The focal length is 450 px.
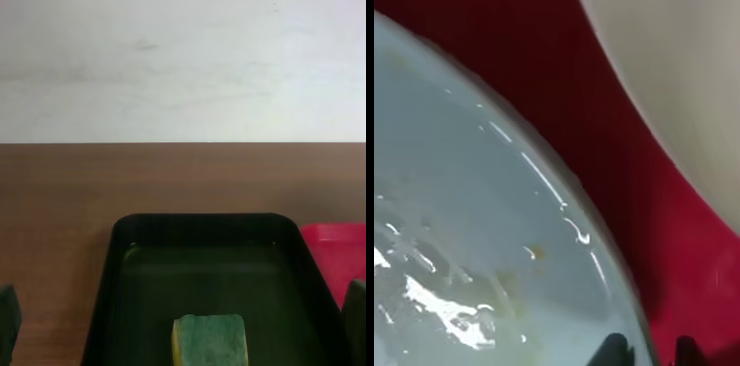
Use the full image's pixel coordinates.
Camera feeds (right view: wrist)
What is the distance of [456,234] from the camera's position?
0.361 ft

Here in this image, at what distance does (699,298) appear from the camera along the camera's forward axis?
0.321 feet

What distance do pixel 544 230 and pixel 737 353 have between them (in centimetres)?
5.3

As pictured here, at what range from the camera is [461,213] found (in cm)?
10.7

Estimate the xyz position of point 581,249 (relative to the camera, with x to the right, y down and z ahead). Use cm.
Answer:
(0.6, 1.4, 9.8)

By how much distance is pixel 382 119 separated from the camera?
105 mm

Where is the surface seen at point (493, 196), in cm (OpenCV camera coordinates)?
(-1.3, 0.3, 10.2)

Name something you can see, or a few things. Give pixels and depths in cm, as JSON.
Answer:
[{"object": "red tray", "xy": [721, 263], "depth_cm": 9.3}]

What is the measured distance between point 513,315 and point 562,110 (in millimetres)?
52

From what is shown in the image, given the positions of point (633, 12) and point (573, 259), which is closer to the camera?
point (633, 12)

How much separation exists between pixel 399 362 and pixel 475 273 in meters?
0.04

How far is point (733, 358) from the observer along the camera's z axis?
100 mm

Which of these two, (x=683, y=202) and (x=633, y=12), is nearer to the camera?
(x=633, y=12)

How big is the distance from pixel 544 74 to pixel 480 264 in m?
0.05

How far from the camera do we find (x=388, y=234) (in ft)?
0.39

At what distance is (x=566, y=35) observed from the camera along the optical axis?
88mm

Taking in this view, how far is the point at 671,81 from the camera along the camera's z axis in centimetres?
6.6
